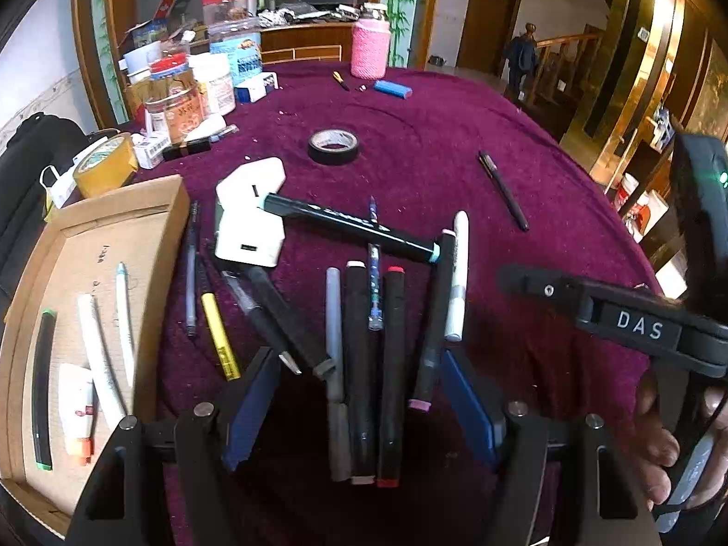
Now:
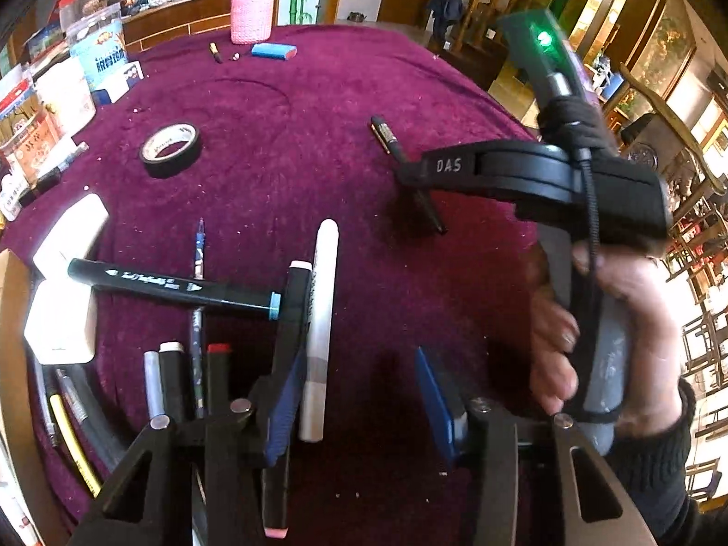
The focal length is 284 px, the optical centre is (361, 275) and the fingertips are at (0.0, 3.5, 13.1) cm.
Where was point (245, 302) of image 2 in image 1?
[419, 245]
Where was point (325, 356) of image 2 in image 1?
[465, 286]
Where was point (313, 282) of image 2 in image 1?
[456, 244]
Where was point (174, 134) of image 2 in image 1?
[334, 136]
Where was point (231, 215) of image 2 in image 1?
[392, 199]
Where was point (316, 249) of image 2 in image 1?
[455, 226]
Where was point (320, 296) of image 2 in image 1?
[461, 252]
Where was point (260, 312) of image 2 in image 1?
[426, 253]
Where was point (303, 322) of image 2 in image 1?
[452, 265]
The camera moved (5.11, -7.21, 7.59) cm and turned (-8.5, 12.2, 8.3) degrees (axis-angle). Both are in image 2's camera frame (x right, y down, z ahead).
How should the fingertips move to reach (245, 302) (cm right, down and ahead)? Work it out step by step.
In image 1: (419, 245)
Lens distortion: too large to triangulate
Depth ≈ 13.6 cm
Right of the camera ≈ -5.9 cm
Down from the camera ≈ 1.4 cm
From the fingertips = (right, down, depth) - fingertips = (-5.9, 1.4, 13.6) - (0.0, 3.5, 13.1) = (-5.9, -2.1, 0.5) cm
Between the fingers? no
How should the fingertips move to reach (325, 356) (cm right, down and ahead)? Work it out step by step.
In image 1: (465, 286)
Lens distortion: small
With the camera's turn undone = (465, 286) rotated by (8.5, -12.2, -8.3) degrees = (399, 234)
Parallax in y = 234 - 356 = -122 px
Pixels from centre = 234 - 275 = -41 px
Depth = (focal length · move down - pixels from centre · move ahead) / parallax = (284 · (-7.21) - (-41) · 7.59) / (-122) = (-2047.64 - (-311.19)) / (-122) = -1736.45 / (-122) = 14.2 cm
Right of the camera = (x - centre x) · depth / focal length = (325 - 361) · 14.2 / 284 = -1.8 cm
Down from the camera = (y - centre y) · depth / focal length = (356 - 275) · 14.2 / 284 = 4.0 cm
From the fingertips = (right, down, depth) - fingertips = (-1.8, 4.0, 14.2) - (0.0, 3.5, 13.1) = (-1.8, 0.5, 1.1) cm
Between the fingers? maybe
